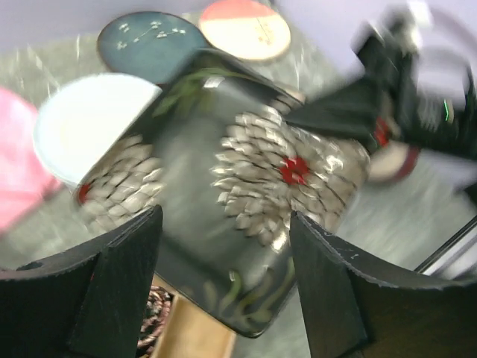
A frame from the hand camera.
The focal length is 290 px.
Give me the depth of the pink cloth at <25, 183>. Reply in plain English.

The pink cloth at <25, 183> appears at a camera distance of 40.6cm.

My fingers vs the pink cloth at <25, 183>: how far apart, left to right? Reply in plain English.

Lining my fingers up with the pink cloth at <25, 183> takes a sideways move of 29.5cm left.

